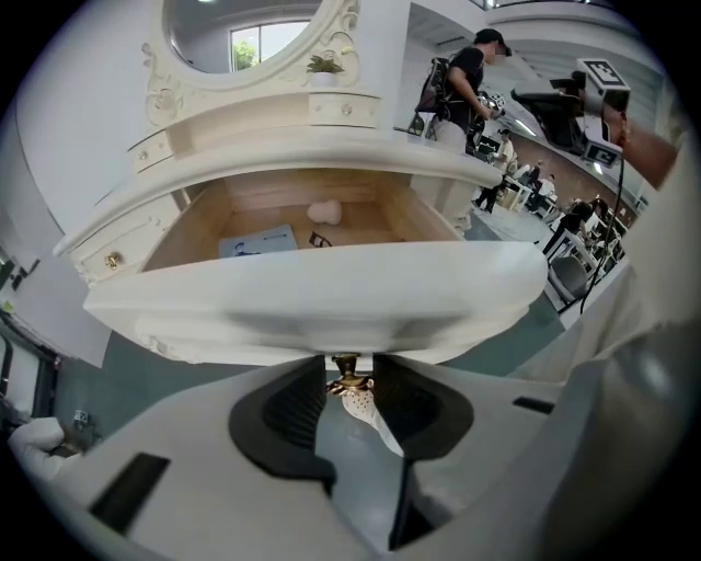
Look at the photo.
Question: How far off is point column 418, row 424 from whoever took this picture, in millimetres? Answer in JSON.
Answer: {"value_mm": 67}

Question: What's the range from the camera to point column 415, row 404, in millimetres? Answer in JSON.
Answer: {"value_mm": 70}

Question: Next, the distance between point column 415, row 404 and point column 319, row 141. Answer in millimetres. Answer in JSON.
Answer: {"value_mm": 224}

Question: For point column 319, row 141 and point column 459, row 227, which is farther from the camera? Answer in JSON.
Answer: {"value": "point column 459, row 227"}

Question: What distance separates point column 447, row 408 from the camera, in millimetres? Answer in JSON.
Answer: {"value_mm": 50}

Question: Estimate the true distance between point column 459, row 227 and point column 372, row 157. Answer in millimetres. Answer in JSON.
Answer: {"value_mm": 225}

